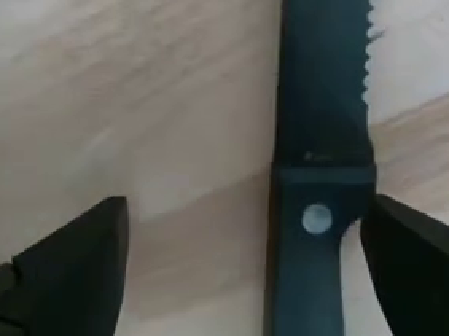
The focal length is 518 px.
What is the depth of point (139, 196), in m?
0.100
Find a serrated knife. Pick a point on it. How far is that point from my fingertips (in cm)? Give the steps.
Where the fingertips would meet: at (241, 214), depth: about 11.0 cm
Serrated knife: at (327, 70), depth: about 8.9 cm
Forward = object depth - fingertip depth = 8.9 - 11.0 = -2.1 cm
Right of the fingertips: about 1.3 cm
Down from the fingertips: about -2.8 cm
Straight-line distance = sqrt(forward^2 + right^2 + down^2) = sqrt((-2.1)^2 + 1.3^2 + (-2.8)^2) = 3.7 cm
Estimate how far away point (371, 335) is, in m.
0.114
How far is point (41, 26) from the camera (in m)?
0.088
